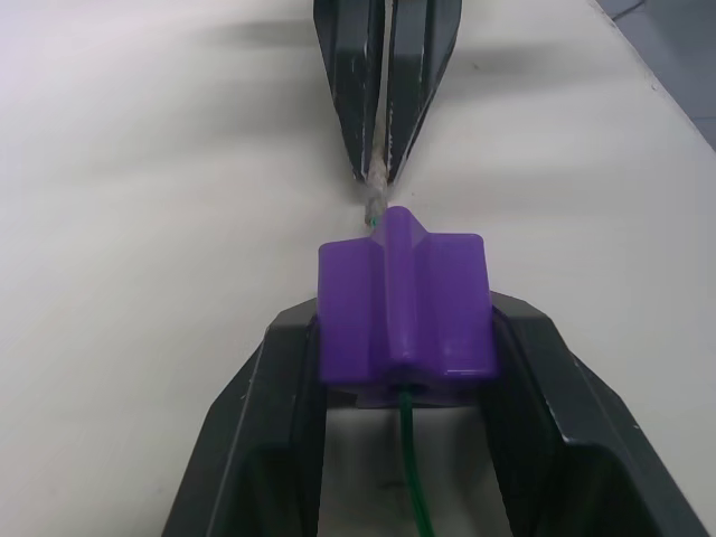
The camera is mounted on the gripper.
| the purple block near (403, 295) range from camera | 7.3 cm |
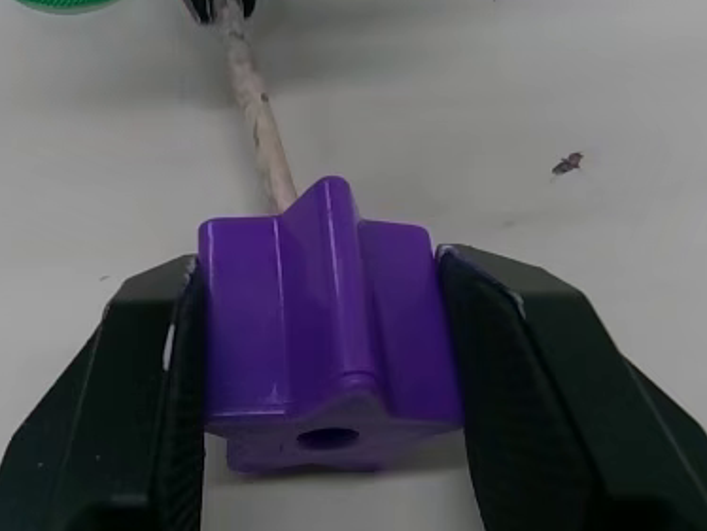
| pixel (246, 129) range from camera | 13.0 cm |
